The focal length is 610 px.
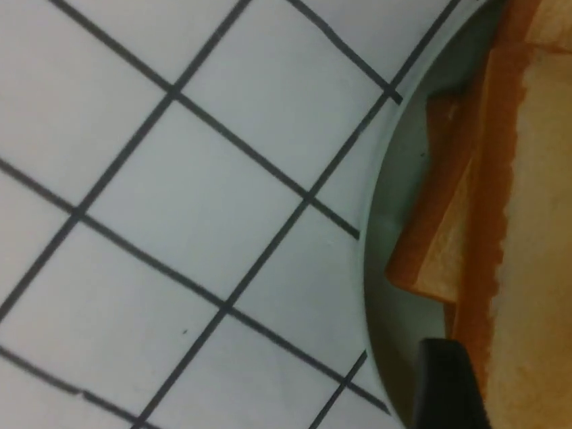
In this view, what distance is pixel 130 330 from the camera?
173 mm

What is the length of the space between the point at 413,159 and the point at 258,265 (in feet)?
0.19

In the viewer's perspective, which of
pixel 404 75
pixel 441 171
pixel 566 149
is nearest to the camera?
pixel 566 149

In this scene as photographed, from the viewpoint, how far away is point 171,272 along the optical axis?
0.17 m

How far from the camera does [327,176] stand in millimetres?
183

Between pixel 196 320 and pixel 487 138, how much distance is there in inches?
3.75

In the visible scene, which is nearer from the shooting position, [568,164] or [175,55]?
[568,164]

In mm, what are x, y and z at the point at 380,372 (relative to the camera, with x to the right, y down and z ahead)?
(28, 47, 177)

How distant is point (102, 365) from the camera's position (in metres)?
0.17

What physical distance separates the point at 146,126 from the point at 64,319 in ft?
0.18

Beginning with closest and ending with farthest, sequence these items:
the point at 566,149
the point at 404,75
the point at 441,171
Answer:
the point at 566,149 → the point at 441,171 → the point at 404,75

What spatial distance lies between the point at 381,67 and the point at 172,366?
10.7 cm

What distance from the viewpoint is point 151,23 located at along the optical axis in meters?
0.16

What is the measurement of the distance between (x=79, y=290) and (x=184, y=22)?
0.08 meters

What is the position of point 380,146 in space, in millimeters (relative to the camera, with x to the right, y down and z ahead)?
(29, -21, 186)

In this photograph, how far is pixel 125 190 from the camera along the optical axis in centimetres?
16.7

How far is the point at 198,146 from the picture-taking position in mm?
171

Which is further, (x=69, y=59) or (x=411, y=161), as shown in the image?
(x=411, y=161)

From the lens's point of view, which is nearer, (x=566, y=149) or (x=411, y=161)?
(x=566, y=149)

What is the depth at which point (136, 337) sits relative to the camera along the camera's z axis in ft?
0.57

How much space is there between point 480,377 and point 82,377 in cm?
10.7

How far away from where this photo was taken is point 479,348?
149mm

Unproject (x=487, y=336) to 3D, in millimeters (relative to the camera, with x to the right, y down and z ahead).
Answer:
(50, 30, 147)
